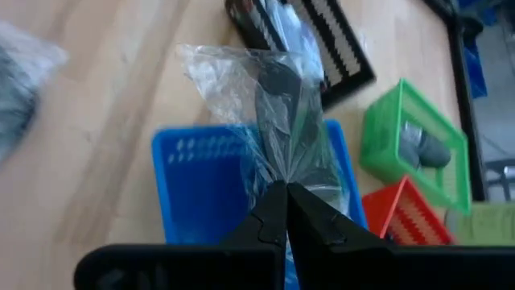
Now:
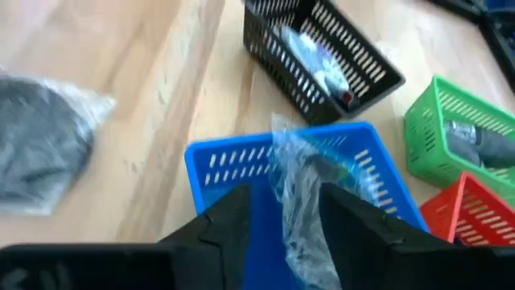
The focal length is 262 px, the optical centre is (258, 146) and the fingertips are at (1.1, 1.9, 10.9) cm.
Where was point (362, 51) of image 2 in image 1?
[343, 39]
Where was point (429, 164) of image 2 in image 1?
[378, 161]
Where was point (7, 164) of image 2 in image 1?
out of view
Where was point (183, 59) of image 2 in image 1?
[154, 11]
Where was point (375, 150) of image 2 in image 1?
[337, 147]
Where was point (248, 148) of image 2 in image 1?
[217, 135]
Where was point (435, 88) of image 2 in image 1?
[400, 92]
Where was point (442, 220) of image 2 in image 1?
[379, 214]
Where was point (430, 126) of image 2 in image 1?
[387, 127]
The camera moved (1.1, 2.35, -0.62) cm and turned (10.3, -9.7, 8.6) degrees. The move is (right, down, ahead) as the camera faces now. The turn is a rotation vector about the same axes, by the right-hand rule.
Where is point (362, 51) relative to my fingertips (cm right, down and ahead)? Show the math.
In image 1: (343, 39)
Lens distortion: small
Without the rotation = (343, 39) rotated by (-10.3, 9.7, -8.6) degrees = (374, 71)
Disparity in y = 71 - 51 = 20 px
Pixels from centre = 71 - 146 = -75 px
Depth = (focal length · move down - pixels from centre · move ahead) / disparity = (262 · 2.35 - (-75) · (-0.62)) / 20 = (615.7 - 46.5) / 20 = 569.2 / 20 = 28.5 cm
Right of the camera ≈ 11.4 cm
Down from the camera ≈ -10.5 cm
Offset = (right, down, depth) - fingertips = (11.4, -10.5, 28.5) - (1.1, 1.9, 10.9) = (10.3, -12.4, 17.6) cm
Would the fingertips close on that exact spot? no
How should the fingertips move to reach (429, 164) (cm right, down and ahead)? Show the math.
In image 1: (378, 161)
Lens distortion: small
Without the rotation = (378, 161) rotated by (-10.3, 9.7, -8.6) degrees = (445, 189)
Disparity in y = 189 - 164 = 25 px
Pixels from centre = 189 - 146 = 43 px
Depth = (focal length · move down - pixels from centre · move ahead) / disparity = (262 · 2.35 - 43 · (-0.62)) / 25 = (615.7 - (-26.66)) / 25 = 642.36 / 25 = 25.7 cm
Right of the camera = (x - centre x) · depth / focal length = (429 - 258) · 25.7 / 262 = 16.8 cm
Down from the camera = (y - centre y) · depth / focal length = (164 - 146) · 25.7 / 262 = 1.8 cm
Offset = (right, down, depth) - fingertips = (16.8, 1.8, 25.7) - (1.1, 1.9, 10.9) = (15.7, -0.1, 14.8) cm
Would the fingertips close on that exact spot? no
